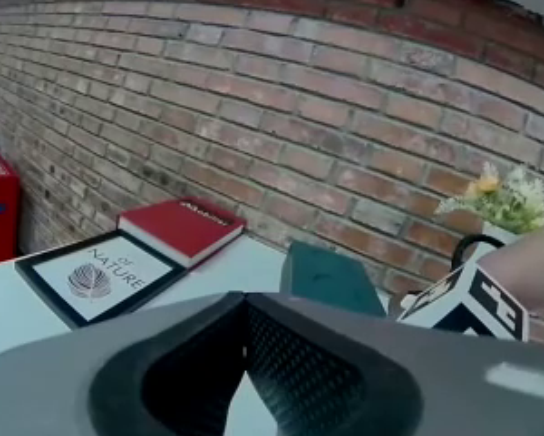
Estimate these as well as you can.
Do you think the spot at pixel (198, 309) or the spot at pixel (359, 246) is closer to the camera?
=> The spot at pixel (198, 309).
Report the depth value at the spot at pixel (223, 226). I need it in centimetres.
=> 59.4 centimeters.
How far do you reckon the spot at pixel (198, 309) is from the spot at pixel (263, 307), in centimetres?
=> 2.3 centimeters.
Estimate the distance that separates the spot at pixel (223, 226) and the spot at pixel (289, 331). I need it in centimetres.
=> 51.9 centimeters.
